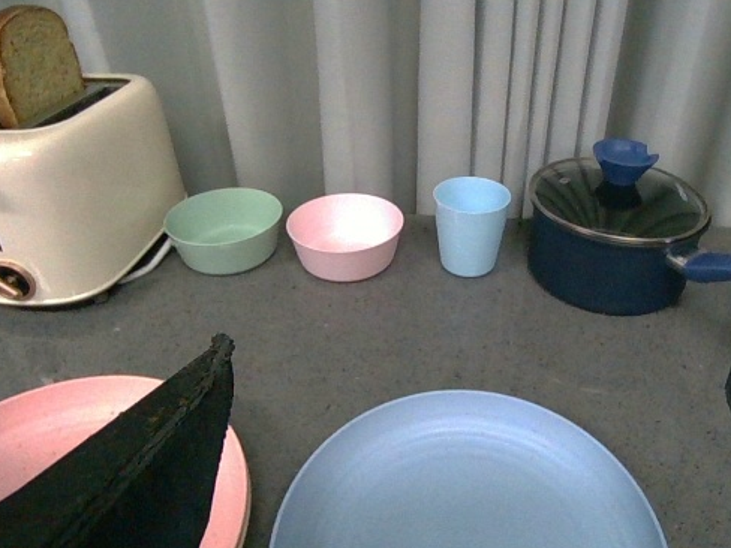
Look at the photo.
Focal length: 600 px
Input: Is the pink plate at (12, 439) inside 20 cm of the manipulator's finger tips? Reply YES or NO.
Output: NO
